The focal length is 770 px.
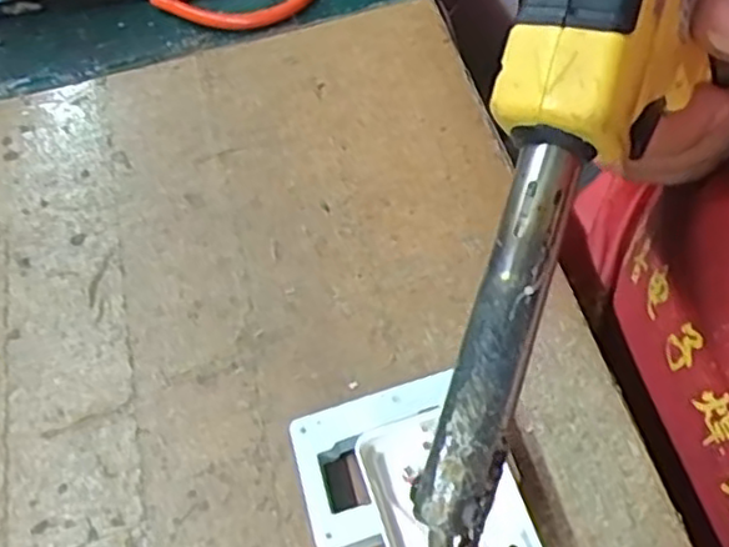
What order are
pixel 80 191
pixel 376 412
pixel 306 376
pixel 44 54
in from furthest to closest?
pixel 44 54
pixel 80 191
pixel 306 376
pixel 376 412

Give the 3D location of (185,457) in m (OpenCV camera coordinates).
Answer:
(-0.056, 0.058, 0.256)

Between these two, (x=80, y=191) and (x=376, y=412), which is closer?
(x=376, y=412)

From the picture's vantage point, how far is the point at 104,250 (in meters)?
0.298

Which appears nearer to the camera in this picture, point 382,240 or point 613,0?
point 613,0

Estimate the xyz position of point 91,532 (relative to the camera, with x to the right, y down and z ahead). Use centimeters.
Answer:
(-8.2, 7.7, 24.8)

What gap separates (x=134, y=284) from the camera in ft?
0.947

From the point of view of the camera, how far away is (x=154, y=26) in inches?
14.18

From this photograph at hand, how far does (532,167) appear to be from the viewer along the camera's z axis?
0.548 feet

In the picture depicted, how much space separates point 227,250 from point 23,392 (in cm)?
8.2

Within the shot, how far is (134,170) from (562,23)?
8.08 inches

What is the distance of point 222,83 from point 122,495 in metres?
0.170

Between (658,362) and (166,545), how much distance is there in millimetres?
182

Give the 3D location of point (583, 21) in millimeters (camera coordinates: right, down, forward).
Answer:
(47, -54, 158)

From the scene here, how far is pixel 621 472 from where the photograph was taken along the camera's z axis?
0.237 meters

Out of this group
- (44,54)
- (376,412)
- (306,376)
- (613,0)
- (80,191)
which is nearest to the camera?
(613,0)

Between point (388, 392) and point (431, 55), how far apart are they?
0.161 metres

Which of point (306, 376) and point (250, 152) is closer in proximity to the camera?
point (306, 376)

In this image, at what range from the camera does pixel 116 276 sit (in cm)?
29.1

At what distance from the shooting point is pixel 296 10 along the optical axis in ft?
1.151

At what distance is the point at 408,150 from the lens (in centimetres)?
30.6

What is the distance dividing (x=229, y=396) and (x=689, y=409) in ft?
0.524

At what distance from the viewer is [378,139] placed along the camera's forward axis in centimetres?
30.9
